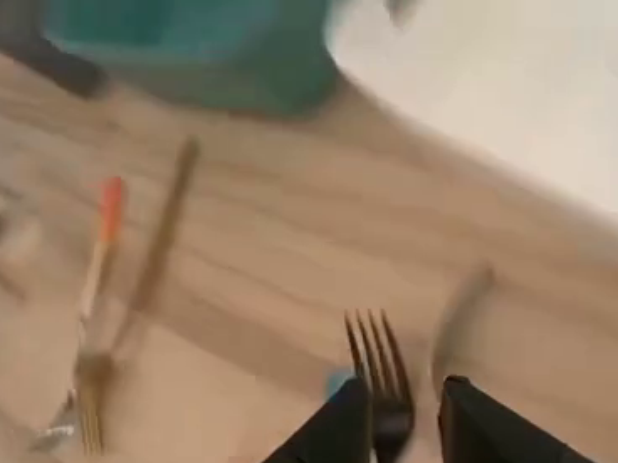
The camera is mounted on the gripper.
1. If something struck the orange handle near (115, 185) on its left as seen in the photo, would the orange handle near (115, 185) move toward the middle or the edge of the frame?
the middle
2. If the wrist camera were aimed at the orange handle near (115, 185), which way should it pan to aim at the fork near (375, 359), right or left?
right
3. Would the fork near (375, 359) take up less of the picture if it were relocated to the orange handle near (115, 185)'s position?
yes
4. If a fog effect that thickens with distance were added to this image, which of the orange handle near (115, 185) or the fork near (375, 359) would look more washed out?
the orange handle
